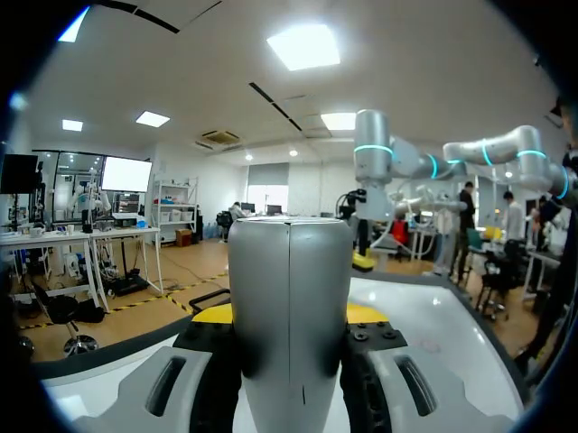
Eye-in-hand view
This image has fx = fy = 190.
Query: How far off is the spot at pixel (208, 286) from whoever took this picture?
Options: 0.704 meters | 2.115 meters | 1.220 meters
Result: 2.115 meters
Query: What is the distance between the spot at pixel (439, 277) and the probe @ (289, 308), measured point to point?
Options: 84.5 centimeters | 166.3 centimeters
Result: 84.5 centimeters
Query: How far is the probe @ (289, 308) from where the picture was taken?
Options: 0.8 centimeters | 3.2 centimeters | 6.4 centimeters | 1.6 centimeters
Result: 6.4 centimeters
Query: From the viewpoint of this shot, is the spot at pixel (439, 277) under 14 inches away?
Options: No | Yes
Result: No
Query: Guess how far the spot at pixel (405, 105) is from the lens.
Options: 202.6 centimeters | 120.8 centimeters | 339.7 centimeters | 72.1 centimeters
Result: 202.6 centimeters
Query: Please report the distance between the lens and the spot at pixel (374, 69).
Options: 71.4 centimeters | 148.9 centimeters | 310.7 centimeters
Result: 148.9 centimeters
